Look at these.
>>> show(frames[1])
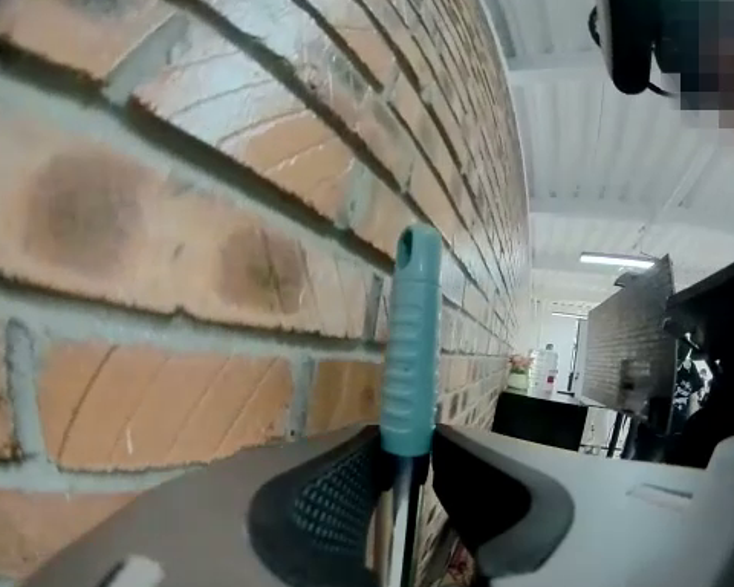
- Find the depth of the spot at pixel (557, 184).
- 178 cm
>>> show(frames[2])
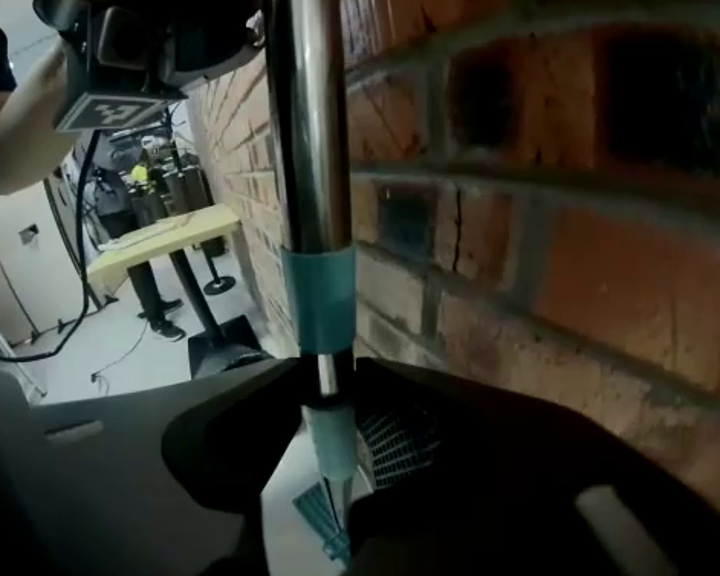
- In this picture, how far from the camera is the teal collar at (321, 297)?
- 9 cm
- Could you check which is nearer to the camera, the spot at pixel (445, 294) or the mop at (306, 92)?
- The mop at (306, 92)
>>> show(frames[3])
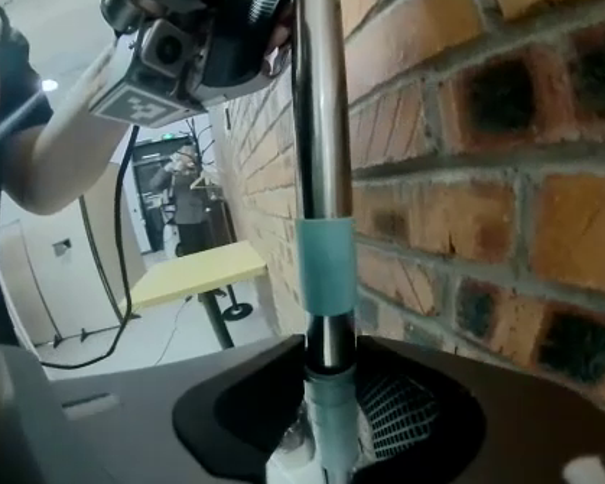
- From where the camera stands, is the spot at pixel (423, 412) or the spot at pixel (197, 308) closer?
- The spot at pixel (423, 412)
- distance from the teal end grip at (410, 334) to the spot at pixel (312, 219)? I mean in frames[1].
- 8 cm
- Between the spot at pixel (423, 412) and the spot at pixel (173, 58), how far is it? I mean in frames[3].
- 22 cm
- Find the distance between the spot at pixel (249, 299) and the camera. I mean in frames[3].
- 268 cm
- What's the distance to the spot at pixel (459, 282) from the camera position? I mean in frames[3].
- 12 cm
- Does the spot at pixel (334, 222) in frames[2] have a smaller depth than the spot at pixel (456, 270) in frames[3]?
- Yes
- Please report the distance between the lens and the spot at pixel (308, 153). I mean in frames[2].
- 6 cm
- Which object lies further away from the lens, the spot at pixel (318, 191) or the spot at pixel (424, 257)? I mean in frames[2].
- The spot at pixel (424, 257)
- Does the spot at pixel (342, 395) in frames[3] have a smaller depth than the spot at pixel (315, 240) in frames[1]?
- Yes
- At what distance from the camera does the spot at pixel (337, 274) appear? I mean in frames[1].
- 14 cm
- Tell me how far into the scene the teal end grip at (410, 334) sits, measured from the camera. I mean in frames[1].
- 9 cm
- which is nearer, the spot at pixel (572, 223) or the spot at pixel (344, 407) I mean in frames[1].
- The spot at pixel (344, 407)
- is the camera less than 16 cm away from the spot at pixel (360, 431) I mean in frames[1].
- Yes
